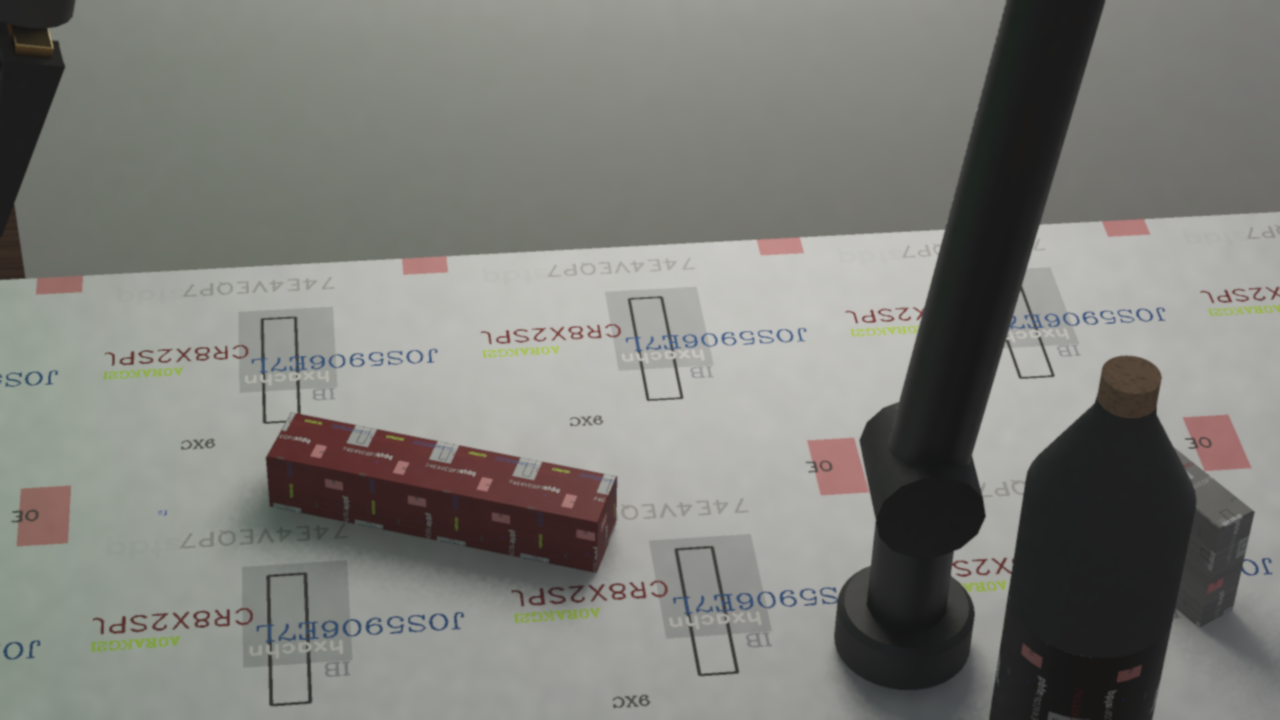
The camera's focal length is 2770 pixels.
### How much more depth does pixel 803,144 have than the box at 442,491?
56 centimeters.

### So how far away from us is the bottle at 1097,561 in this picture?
140 centimeters.

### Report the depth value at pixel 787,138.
225 centimeters.

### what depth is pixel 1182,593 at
168 centimeters.

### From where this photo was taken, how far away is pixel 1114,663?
145 centimeters.

